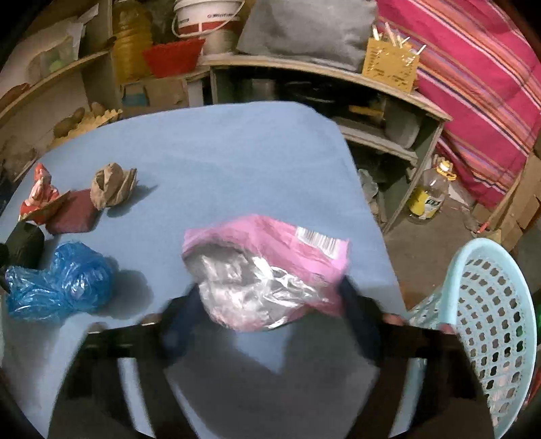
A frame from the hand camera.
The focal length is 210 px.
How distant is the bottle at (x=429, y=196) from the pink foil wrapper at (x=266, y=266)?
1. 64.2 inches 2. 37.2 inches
2
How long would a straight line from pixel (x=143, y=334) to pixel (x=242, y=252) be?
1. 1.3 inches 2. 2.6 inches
2
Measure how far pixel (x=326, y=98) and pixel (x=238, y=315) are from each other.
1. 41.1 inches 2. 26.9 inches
2
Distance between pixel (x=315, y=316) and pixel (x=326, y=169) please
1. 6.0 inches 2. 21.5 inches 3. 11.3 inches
1
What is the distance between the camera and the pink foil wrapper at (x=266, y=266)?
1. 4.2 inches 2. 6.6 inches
1
